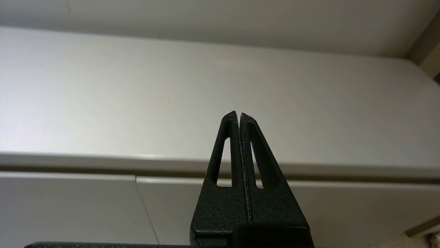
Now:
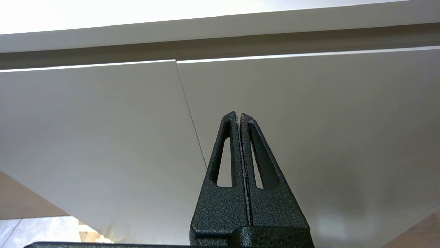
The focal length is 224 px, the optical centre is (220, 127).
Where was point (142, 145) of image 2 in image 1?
[90, 228]
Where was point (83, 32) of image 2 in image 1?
[35, 154]
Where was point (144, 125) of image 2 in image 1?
[95, 216]
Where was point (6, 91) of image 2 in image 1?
out of view
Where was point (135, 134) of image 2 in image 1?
[84, 221]
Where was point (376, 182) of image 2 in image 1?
out of view
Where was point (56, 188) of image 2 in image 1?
out of view
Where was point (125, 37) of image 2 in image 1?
[85, 162]
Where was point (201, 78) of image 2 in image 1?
[162, 192]
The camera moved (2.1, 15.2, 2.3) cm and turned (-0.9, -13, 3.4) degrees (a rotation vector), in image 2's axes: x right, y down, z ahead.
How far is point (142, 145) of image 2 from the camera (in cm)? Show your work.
In image 1: (90, 228)
Lens distortion: small
Corrected for the turn = (90, 228) rotated by (0.9, 13, -3.4) degrees = (157, 220)
Shift in y = 220 - 145 = 75 px
Pixels from centre = 220 - 127 = 93 px
Depth = (focal length · move down - pixels from centre · move ahead) / shift = (224 · 15.2 - 93 · 2.3) / 75 = (3404.8 - 213.9) / 75 = 3190.9 / 75 = 42.5 cm
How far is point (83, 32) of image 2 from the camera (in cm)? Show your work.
In image 1: (35, 154)
Lens distortion: small
Corrected for the turn = (35, 154) rotated by (0.9, 13, -3.4) degrees = (110, 155)
Shift in y = 155 - 32 = 123 px
Pixels from centre = 155 - 127 = 28 px
Depth = (focal length · move down - pixels from centre · move ahead) / shift = (224 · 15.2 - 28 · 2.3) / 123 = (3404.8 - 64.4) / 123 = 3340.4 / 123 = 27.2 cm
